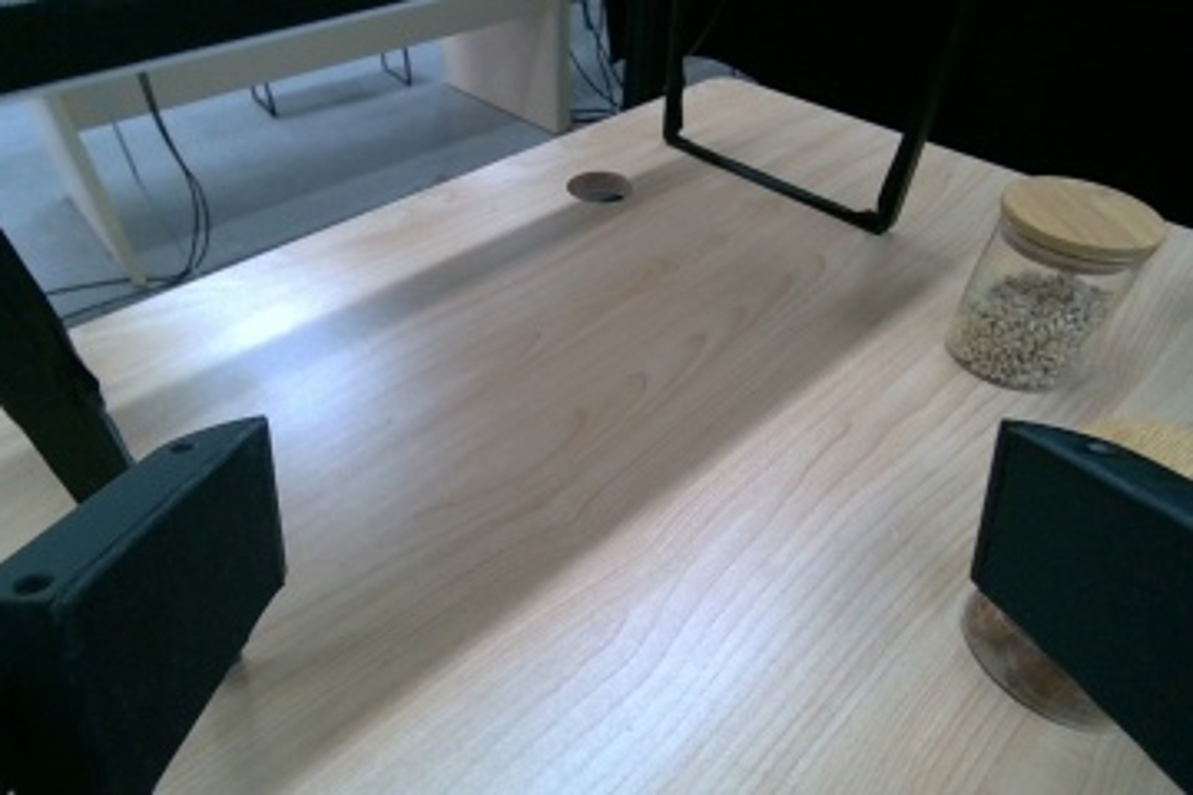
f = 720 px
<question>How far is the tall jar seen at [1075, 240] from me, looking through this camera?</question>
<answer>30.5 cm</answer>
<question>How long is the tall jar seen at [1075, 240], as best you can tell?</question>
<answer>9.6 cm</answer>
